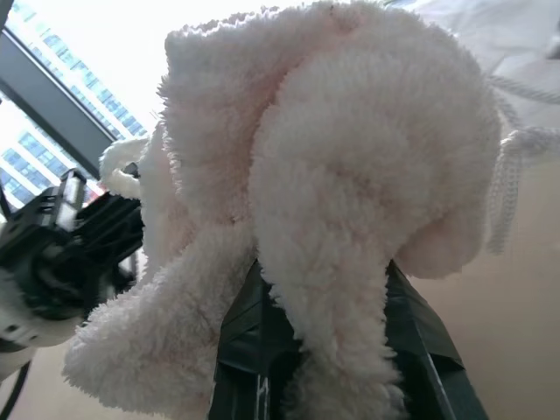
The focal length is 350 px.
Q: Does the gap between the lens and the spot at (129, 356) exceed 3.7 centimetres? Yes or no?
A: Yes
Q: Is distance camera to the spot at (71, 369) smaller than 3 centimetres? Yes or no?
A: No
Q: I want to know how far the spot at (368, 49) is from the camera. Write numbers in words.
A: Six centimetres
